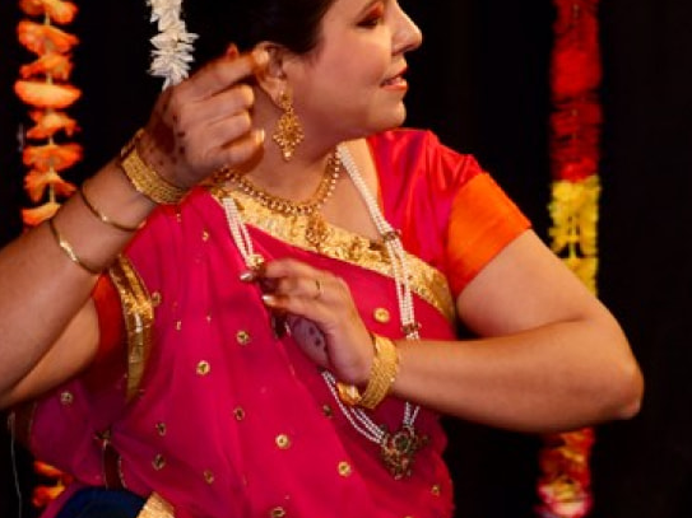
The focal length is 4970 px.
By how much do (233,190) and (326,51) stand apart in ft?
0.73

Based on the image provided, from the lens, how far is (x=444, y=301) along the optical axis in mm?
5581

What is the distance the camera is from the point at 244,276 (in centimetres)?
535

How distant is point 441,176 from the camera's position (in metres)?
5.76

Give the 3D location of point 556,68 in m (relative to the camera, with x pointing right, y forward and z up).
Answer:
(0.40, 9.57, 0.37)

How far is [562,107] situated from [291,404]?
14.0 feet

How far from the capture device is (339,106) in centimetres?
538

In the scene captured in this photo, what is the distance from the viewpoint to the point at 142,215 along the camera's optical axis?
485 centimetres

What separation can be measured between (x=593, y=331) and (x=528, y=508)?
4126mm

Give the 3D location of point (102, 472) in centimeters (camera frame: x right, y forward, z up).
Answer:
(-27, 546, -24)

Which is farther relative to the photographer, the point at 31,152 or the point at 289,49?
the point at 31,152

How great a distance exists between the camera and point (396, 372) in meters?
5.14

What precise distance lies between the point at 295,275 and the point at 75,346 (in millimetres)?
310

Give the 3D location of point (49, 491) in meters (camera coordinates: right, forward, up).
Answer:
(-0.52, 8.77, -0.41)

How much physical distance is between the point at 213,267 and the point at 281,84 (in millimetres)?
212

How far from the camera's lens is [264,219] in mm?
5469

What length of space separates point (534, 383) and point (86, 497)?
510 millimetres

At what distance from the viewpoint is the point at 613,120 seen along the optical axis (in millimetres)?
9593

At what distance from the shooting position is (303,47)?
536 cm

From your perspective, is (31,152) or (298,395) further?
(31,152)

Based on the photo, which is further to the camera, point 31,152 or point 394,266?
point 31,152
